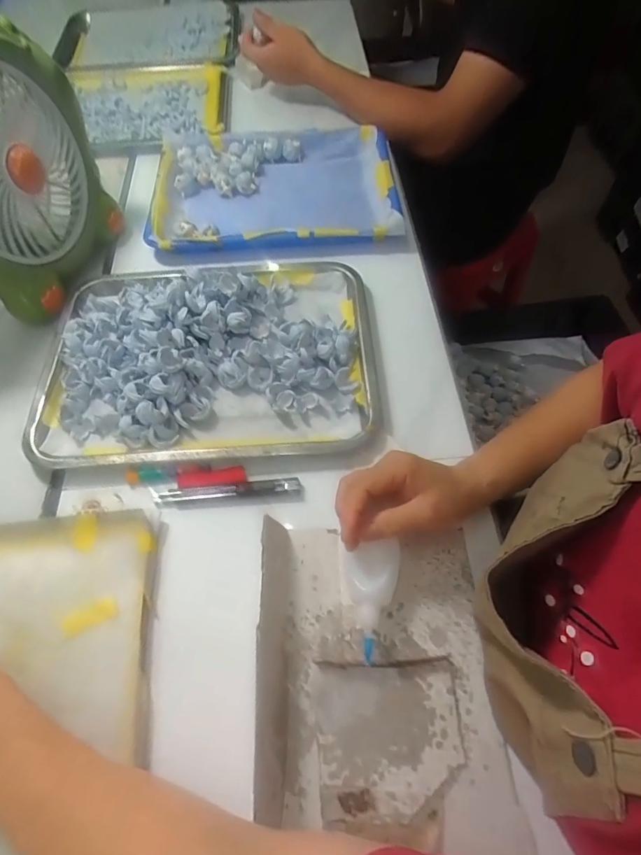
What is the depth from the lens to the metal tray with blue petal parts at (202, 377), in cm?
48.8
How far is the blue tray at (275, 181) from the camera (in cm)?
65.3
